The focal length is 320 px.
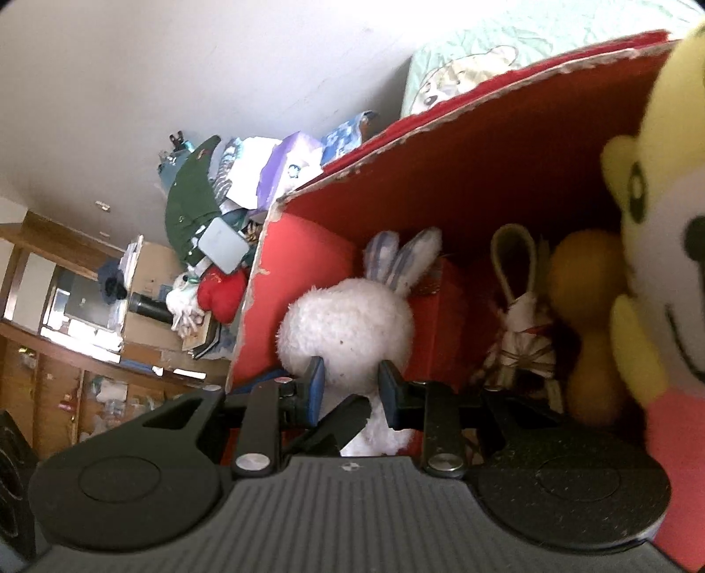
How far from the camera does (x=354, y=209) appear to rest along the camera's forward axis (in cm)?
19.0

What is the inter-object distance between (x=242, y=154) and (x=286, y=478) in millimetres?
577

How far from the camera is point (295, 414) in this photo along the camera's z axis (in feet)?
0.296

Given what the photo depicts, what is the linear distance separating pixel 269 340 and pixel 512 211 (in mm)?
155

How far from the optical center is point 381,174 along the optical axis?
15.4cm

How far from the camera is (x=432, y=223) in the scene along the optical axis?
0.182m

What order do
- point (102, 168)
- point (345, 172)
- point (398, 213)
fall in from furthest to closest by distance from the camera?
point (102, 168) > point (398, 213) > point (345, 172)

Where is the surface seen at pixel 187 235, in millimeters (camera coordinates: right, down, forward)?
(-310, -98, 553)

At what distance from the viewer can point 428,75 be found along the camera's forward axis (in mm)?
353

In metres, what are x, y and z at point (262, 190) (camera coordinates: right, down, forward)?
(-0.142, -0.152, 0.485)

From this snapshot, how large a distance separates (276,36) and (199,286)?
486mm

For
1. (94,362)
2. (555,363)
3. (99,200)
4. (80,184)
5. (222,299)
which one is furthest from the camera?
(94,362)

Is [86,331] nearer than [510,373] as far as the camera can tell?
No

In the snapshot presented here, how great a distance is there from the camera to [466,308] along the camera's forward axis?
18.8 cm

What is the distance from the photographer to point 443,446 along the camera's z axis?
61mm

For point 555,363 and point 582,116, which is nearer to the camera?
point 582,116

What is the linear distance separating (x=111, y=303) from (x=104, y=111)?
1.972 feet

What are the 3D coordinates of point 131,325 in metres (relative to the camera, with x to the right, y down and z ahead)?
(-0.677, 0.118, 0.831)

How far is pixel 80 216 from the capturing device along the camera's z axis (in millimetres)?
1286

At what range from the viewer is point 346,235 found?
0.725ft

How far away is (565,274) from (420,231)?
0.091m

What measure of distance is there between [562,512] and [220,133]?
805 millimetres

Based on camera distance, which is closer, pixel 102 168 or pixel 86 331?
pixel 102 168
